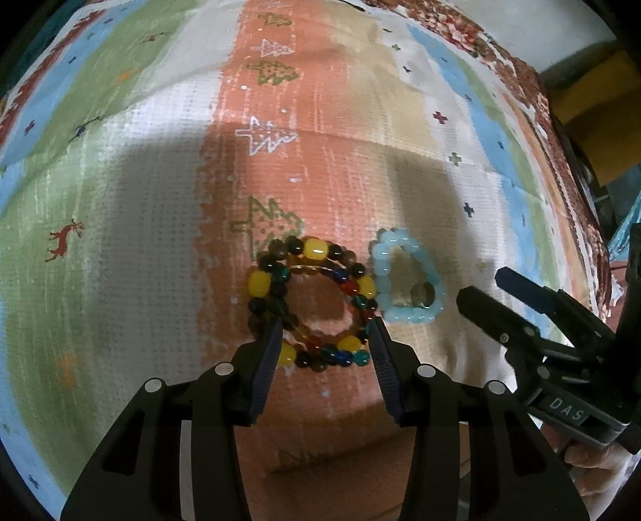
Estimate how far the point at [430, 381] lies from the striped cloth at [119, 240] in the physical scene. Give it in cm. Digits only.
16.4
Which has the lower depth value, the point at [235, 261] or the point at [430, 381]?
point at [430, 381]
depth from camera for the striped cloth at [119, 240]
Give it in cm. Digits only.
10.4
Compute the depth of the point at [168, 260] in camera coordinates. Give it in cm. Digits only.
11.5
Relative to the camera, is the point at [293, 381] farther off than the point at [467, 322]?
no
